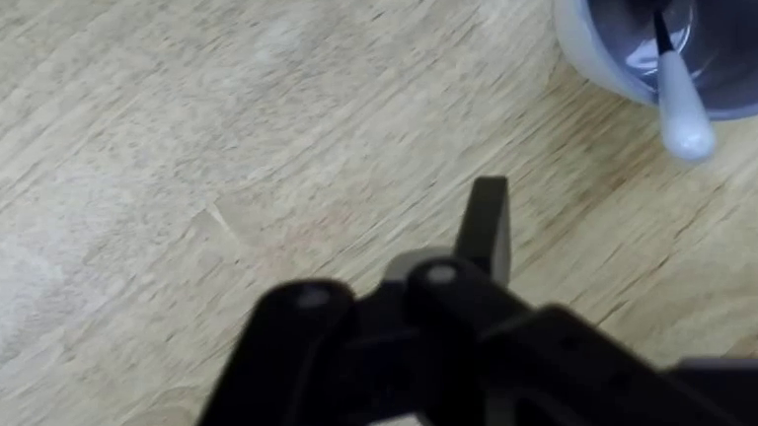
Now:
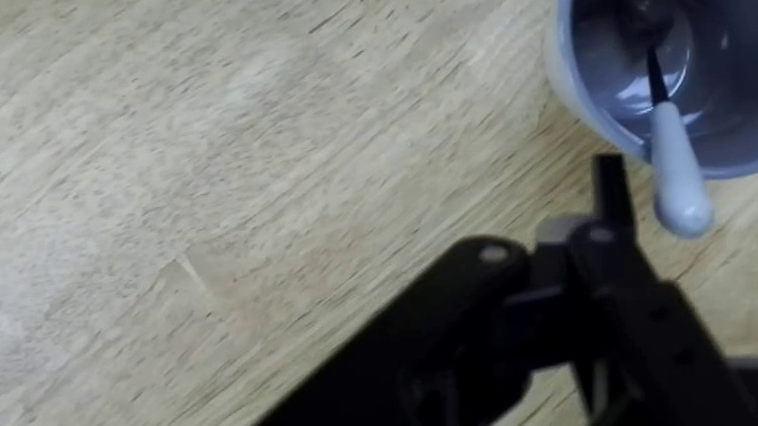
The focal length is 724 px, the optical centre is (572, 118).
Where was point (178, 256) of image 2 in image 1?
[208, 206]
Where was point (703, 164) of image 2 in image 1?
[708, 106]
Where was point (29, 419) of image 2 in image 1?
[68, 358]
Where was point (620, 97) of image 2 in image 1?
[629, 59]
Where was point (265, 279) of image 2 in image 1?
[290, 228]
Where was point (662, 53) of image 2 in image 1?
[668, 15]
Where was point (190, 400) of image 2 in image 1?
[220, 342]
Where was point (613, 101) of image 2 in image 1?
[623, 60]
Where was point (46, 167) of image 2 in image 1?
[84, 120]
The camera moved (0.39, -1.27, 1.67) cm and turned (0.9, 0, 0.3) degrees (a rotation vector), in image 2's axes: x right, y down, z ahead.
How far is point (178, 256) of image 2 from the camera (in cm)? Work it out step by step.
Same point in image 1: (208, 206)
Lens distortion: small
Without the rotation = (208, 206) rotated by (-0.9, 0, -0.3) degrees = (208, 219)
Disparity in y = 219 - 256 = -37 px
Pixels from centre = 219 - 118 = 101 px
Depth = (focal length * move down - pixels from centre * move ahead) / disparity = (724 * (-1.27) - 101 * 1.67) / (-37) = (-919.48 - 168.67) / (-37) = -1088.15 / (-37) = 29.4 cm
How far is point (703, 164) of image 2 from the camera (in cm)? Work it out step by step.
Same point in image 1: (708, 106)
Lens distortion: small
Without the rotation = (708, 106) rotated by (-0.9, 0, -0.3) degrees = (708, 117)
Disparity in y = 117 - 164 = -47 px
Pixels from centre = 117 - 118 = -1 px
Depth = (focal length * move down - pixels from centre * move ahead) / disparity = (724 * (-1.27) - (-1) * 1.67) / (-47) = (-919.48 - (-1.67)) / (-47) = -917.81 / (-47) = 19.5 cm
